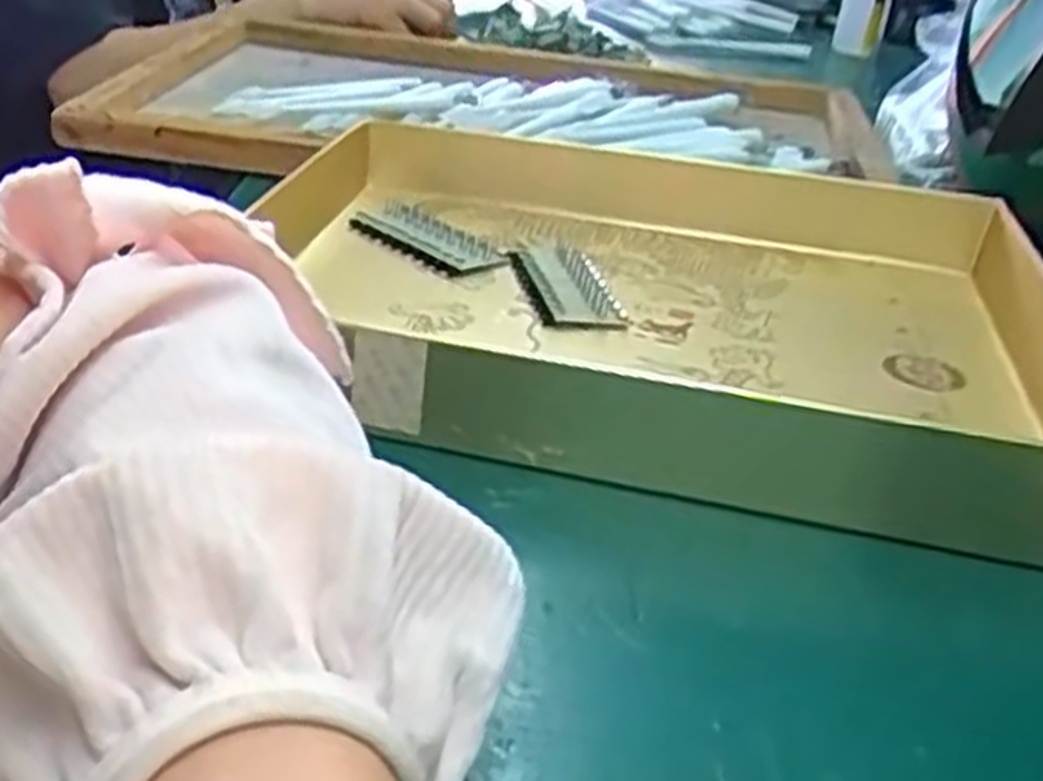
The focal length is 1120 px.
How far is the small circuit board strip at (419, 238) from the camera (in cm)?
55.3
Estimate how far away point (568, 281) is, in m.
0.507
